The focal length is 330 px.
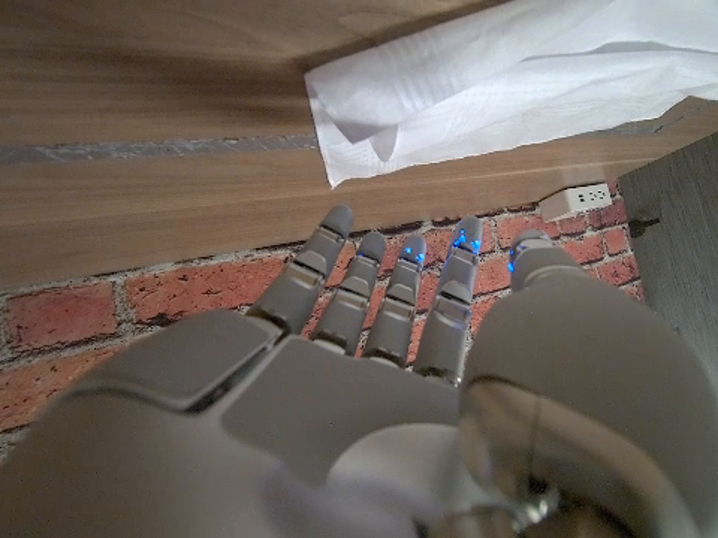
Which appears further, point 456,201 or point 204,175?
point 456,201

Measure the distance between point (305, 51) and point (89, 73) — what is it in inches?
3.61

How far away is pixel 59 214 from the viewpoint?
28.1 cm

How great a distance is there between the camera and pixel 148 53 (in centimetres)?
16.0

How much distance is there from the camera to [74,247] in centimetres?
34.8

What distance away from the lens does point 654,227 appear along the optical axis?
1.498 metres

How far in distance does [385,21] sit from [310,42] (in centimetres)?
3.7

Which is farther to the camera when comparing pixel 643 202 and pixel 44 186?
pixel 643 202

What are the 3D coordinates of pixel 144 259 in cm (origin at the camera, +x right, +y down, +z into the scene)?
(-23.9, -0.9, 42.5)

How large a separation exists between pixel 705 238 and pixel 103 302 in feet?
6.877

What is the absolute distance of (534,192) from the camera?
57.7cm

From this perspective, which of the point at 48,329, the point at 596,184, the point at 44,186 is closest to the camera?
the point at 44,186

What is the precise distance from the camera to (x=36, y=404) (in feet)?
1.337

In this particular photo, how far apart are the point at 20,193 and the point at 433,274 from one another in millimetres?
483

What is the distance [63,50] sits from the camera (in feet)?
0.505

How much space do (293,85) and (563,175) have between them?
1.658 feet

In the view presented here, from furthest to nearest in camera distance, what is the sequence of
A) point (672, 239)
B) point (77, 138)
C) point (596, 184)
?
1. point (672, 239)
2. point (596, 184)
3. point (77, 138)

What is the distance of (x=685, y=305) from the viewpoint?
1417 millimetres

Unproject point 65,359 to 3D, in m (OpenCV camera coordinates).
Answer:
(-0.317, 0.093, 0.421)

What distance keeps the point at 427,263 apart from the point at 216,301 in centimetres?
32.8

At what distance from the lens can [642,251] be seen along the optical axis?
1565 millimetres

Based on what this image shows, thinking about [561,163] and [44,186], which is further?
[561,163]

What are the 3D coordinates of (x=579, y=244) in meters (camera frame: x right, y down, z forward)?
(0.524, -0.055, 0.717)
